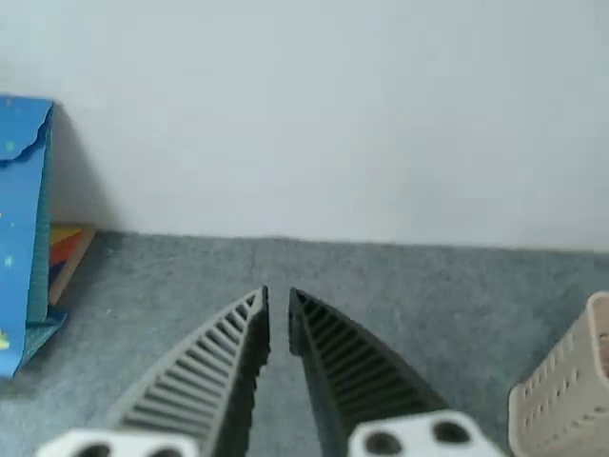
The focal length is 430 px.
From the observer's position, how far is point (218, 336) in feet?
0.343

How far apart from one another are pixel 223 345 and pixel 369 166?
1.196 ft

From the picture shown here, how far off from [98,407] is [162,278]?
0.149 metres

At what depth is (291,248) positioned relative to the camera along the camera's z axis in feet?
1.715

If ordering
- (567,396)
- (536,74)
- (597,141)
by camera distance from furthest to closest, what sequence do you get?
(597,141) > (536,74) > (567,396)

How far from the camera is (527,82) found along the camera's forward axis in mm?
367

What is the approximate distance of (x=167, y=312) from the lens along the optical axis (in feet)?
1.531

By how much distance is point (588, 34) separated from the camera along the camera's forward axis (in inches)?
13.17

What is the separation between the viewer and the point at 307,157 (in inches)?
17.41

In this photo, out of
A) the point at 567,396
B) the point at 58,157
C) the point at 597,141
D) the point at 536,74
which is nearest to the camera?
the point at 567,396

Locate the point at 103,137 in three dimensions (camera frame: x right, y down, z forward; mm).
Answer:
(-206, -94, 445)

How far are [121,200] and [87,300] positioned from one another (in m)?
0.120

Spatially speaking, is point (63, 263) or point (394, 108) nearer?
point (394, 108)

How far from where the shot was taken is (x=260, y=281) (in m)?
0.490

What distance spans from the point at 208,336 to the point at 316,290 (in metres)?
0.378

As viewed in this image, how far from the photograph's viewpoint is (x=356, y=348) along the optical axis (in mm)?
100

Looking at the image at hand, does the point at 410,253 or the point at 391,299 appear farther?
the point at 410,253

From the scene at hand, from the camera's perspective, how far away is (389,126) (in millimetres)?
408

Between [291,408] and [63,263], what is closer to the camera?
[291,408]

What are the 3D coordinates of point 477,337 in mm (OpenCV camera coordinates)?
(176, 109, 434)

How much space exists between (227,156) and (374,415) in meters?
0.397

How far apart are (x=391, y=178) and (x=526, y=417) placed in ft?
0.814

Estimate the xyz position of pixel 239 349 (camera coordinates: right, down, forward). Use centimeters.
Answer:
(-1.5, 2.8, 10.0)
